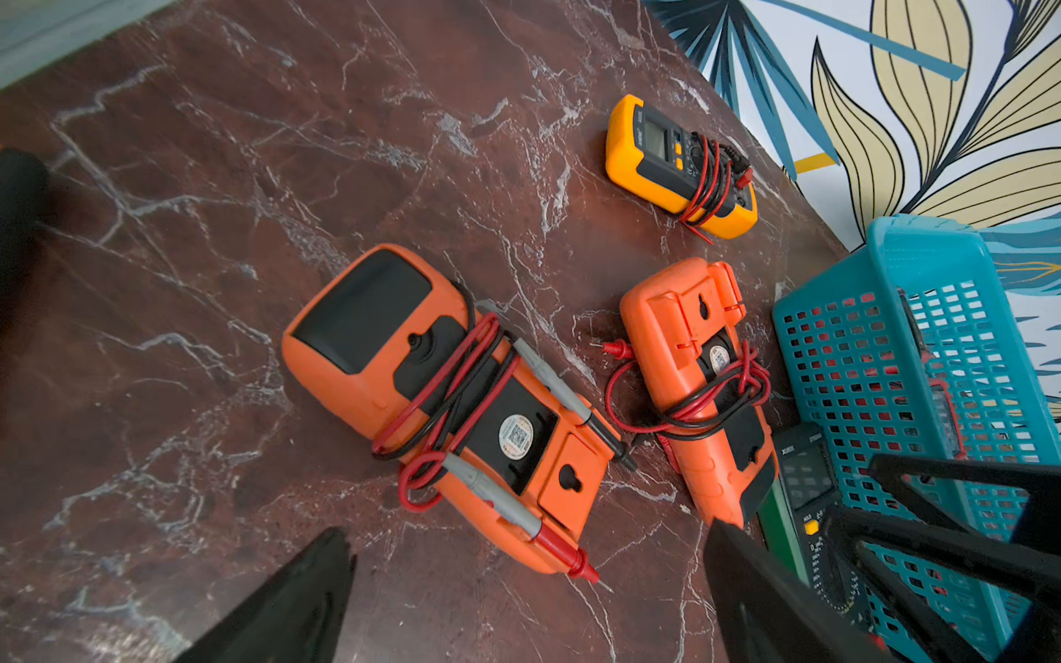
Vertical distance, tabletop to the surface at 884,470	0.092 meters
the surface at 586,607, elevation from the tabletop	0.000 meters
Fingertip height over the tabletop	0.121 meters
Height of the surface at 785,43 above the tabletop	0.059 meters
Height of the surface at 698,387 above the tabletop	0.052 meters
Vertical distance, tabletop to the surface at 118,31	0.000 meters
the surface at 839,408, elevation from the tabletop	0.043 meters
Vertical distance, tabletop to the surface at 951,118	0.123 meters
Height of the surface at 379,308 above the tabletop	0.044 meters
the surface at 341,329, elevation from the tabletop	0.043 meters
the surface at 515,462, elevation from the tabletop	0.039 meters
